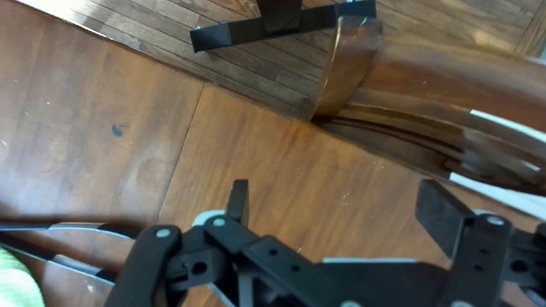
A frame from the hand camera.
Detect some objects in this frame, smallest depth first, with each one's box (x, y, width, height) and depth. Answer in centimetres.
brown wooden chair: [312, 17, 234, 178]; 36.1 cm
light green cloth: [0, 248, 45, 59]; 49.2 cm
black metal stand: [190, 0, 186, 52]; 101.8 cm

